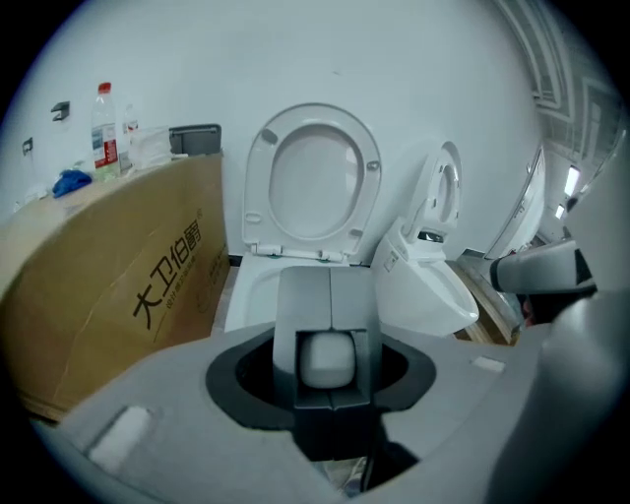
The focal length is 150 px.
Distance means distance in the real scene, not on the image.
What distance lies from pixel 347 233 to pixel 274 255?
9.17 inches

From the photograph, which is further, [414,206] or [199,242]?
[414,206]

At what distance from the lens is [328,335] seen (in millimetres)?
77

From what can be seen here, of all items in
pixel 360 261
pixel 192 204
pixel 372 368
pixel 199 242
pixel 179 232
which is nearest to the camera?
pixel 372 368

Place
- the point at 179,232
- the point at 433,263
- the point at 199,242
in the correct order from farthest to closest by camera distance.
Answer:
the point at 433,263
the point at 199,242
the point at 179,232

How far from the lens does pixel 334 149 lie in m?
0.32

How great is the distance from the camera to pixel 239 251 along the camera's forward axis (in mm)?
783

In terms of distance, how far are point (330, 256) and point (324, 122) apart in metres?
0.36

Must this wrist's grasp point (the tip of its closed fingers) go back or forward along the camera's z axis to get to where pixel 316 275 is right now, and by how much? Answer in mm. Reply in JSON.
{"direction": "back", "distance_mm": 22}

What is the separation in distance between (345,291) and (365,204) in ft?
1.21

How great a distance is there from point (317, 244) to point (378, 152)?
310 mm

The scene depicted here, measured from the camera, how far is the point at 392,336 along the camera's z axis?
0.08 meters

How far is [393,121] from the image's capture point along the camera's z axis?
49.6 centimetres

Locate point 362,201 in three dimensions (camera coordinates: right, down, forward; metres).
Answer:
(0.129, -0.136, 0.389)

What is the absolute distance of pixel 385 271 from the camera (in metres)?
0.73

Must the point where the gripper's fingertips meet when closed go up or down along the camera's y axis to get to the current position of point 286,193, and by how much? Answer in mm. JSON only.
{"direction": "up", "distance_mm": 199}

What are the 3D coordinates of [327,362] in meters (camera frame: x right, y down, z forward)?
(0.007, 0.064, 0.072)

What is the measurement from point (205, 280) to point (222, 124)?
0.61 meters

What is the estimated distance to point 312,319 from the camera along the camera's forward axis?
0.245ft

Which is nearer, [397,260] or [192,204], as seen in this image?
[192,204]

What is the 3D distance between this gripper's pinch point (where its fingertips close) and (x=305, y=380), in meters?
0.05

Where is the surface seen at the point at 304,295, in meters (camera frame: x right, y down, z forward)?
(-0.006, 0.025, 0.081)

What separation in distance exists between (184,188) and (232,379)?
46.6 centimetres

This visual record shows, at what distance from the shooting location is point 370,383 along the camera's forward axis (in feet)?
0.21

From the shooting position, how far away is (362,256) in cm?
96.2

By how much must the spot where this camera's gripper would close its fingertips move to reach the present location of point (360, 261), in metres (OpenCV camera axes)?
(0.299, 0.021, 0.878)

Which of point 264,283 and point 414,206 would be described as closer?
point 264,283
